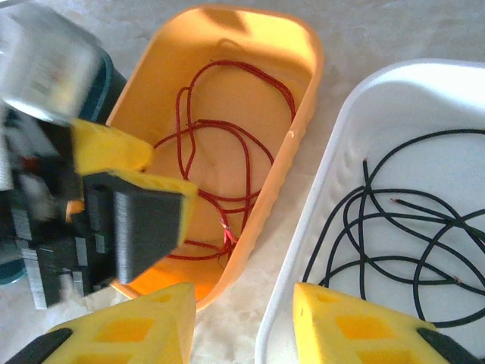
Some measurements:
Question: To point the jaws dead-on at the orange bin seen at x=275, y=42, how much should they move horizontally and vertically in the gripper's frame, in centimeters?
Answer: 2.9 cm right and 7.2 cm up

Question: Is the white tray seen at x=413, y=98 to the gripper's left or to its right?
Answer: right

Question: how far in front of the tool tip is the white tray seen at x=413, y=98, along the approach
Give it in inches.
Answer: 6.0 in

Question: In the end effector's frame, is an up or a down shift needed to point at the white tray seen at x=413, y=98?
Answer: up

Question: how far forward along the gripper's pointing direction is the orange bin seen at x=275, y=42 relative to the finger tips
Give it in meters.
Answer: 0.221 m

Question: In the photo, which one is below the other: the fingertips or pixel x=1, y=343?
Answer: pixel x=1, y=343

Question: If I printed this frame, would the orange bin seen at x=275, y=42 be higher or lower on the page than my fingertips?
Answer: higher

